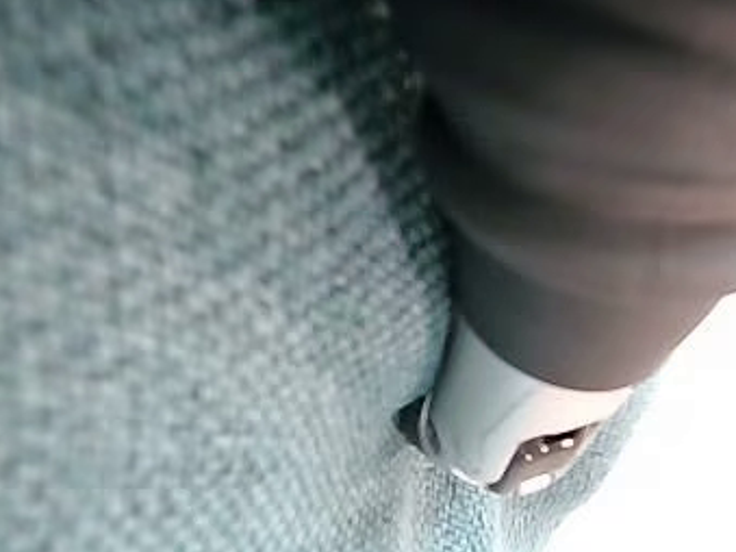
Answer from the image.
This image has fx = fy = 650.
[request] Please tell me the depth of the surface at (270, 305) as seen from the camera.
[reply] 8.1 cm
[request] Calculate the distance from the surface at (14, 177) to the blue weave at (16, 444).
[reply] 2.7 cm
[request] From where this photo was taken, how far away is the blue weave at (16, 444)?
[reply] 6.8 cm
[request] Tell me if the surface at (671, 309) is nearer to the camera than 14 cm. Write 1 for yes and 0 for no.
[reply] 1
